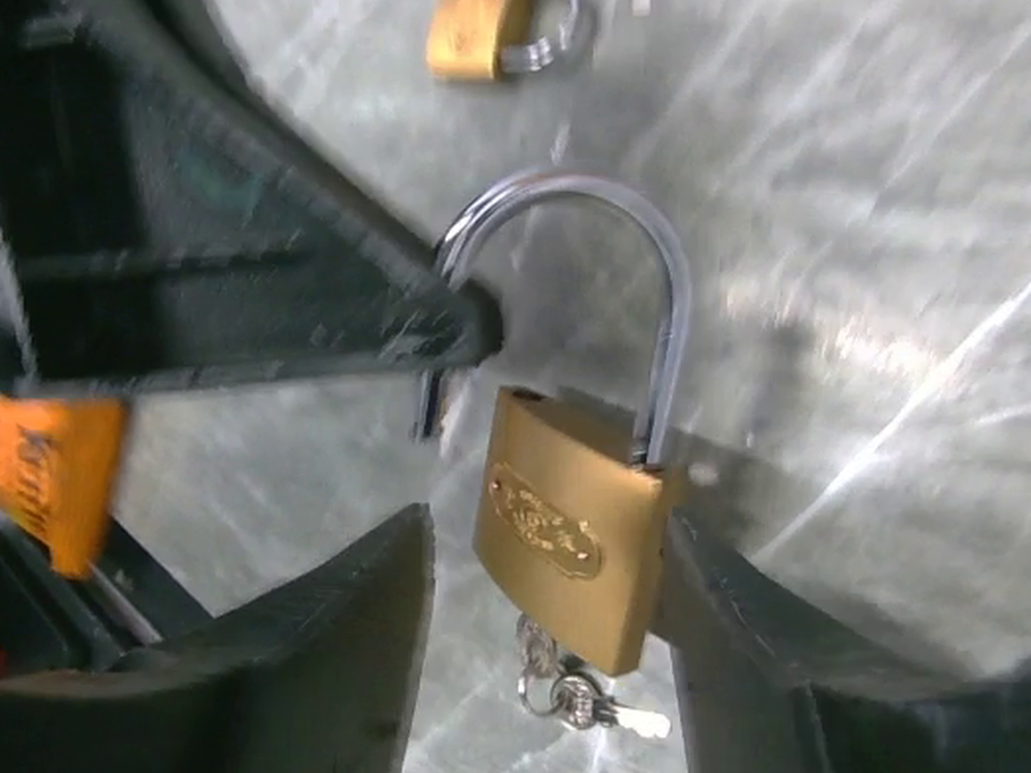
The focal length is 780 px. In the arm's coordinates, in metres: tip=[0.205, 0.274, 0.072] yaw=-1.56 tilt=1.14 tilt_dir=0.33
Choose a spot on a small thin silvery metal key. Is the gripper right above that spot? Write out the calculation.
Small thin silvery metal key: pixel (586, 706)
Where the gripper would land: (611, 525)
Gap right in the image ≈ -0.034 m
Gap up in the image ≈ -0.047 m
Image right, in the arm's axes = (cos(yaw), sin(yaw)) = (cos(-1.56), sin(-1.56)) = (0.011, -1.000)
Image up, in the arm's axes = (-sin(yaw), cos(yaw)) = (1.000, 0.011)
Move = gap right × image right + gap up × image up = -0.034 × (0.011, -1.000) + (-0.047) × (1.000, 0.011) = (-0.047, 0.033) m
Goal = tip + move = (0.205, 0.274) + (-0.047, 0.033) = (0.158, 0.307) m
Length of the move = √((-0.047)² + 0.033²) = 0.057 m
Lined up (within 0.02 m)? 0.057 ≥ 0.02, so no
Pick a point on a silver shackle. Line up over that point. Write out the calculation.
Silver shackle: pixel (537, 184)
Where the gripper would land: (611, 525)
Gap right in the image ≈ 0.004 m
Gap up in the image ≈ 0.064 m
Image right, in the arm's axes = (cos(yaw), sin(yaw)) = (cos(-1.56), sin(-1.56)) = (0.011, -1.000)
Image up, in the arm's axes = (-sin(yaw), cos(yaw)) = (1.000, 0.011)
Move = gap right × image right + gap up × image up = 0.004 × (0.011, -1.000) + 0.064 × (1.000, 0.011) = (0.064, -0.003) m
Goal = tip + move = (0.205, 0.274) + (0.064, -0.003) = (0.269, 0.271) m
Length of the move = √(0.064² + (-0.003)²) = 0.064 m
Lined up before moving (within 0.02 m)? 0.064 ≥ 0.02, so no
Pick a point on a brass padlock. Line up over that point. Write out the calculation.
Brass padlock: pixel (480, 24)
Where the gripper would land: (611, 525)
Gap right in the image ≈ -0.062 m
Gap up in the image ≈ 0.161 m
Image right, in the arm's axes = (cos(yaw), sin(yaw)) = (cos(-1.56), sin(-1.56)) = (0.011, -1.000)
Image up, in the arm's axes = (-sin(yaw), cos(yaw)) = (1.000, 0.011)
Move = gap right × image right + gap up × image up = -0.062 × (0.011, -1.000) + 0.161 × (1.000, 0.011) = (0.160, 0.064) m
Goal = tip + move = (0.205, 0.274) + (0.160, 0.064) = (0.365, 0.338) m
Length of the move = √(0.160² + 0.064²) = 0.172 m
Lined up before moving (within 0.02 m)? 0.172 ≥ 0.02, so no
